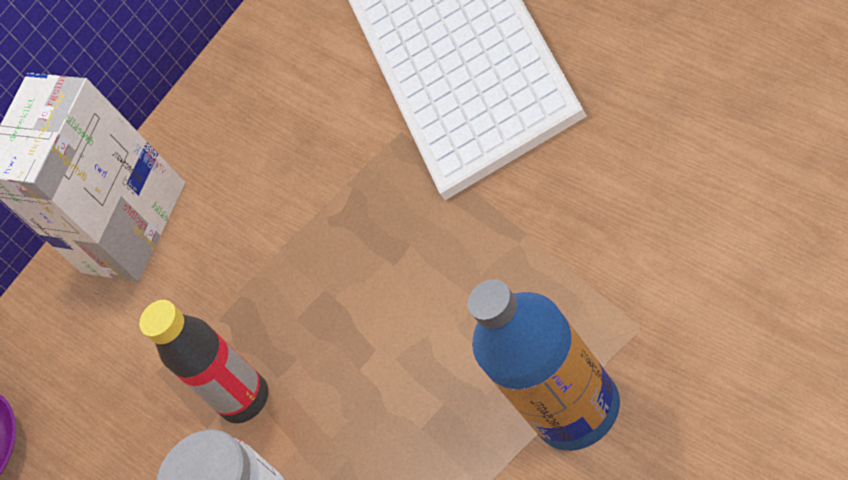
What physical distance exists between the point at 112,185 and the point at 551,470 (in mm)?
460

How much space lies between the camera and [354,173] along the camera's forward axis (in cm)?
165.1

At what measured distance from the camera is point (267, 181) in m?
1.69

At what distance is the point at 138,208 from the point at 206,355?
22.7cm

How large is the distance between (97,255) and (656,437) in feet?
1.71

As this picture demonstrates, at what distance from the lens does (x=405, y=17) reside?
66.70 inches

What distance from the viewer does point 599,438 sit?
1420 mm

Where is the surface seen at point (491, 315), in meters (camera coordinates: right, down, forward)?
(0.044, 0.049, 1.312)

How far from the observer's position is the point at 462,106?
5.314 ft

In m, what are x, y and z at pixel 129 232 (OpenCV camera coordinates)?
(-0.245, -0.006, 1.672)

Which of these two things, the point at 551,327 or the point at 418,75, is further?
the point at 418,75

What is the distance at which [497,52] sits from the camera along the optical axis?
1.63 m

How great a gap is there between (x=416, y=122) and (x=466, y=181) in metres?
0.08

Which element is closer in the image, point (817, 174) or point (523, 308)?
point (523, 308)

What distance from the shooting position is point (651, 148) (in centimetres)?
153.6

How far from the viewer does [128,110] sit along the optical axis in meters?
2.04

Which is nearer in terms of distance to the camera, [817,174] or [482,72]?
[817,174]
